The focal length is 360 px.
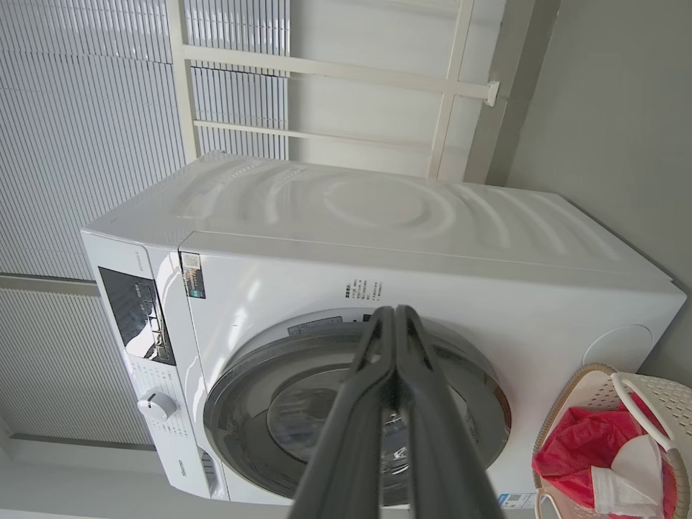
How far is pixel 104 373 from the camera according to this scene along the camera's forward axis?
1.870 metres

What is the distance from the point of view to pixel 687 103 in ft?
1.518

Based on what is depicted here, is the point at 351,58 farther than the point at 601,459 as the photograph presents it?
Yes

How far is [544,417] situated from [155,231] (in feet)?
2.202

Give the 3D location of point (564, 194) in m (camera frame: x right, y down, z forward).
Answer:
(0.513, -0.154, 0.776)

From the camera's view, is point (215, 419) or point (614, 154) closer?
point (215, 419)

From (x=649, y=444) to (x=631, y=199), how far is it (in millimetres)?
402

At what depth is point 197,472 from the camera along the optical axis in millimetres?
704

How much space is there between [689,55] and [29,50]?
5.809 feet

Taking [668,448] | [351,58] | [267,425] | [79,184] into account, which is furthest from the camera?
[79,184]

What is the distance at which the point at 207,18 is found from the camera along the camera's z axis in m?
1.106

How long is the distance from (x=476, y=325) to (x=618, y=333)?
0.709ft

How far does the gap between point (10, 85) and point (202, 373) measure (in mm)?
1400

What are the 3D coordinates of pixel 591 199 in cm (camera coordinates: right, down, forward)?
(51.0, -12.6, 68.0)

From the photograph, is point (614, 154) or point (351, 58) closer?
point (614, 154)

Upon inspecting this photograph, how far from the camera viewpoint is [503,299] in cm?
45.1

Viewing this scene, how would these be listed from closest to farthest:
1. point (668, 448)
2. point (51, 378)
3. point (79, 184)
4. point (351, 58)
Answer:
point (668, 448), point (351, 58), point (79, 184), point (51, 378)

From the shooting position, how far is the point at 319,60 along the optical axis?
1087 millimetres

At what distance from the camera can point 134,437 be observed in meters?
2.087

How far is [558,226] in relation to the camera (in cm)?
59.1

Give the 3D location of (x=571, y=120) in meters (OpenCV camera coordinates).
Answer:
(0.526, -0.327, 0.766)

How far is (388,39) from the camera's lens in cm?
107.8

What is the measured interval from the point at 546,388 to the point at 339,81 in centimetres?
105.2
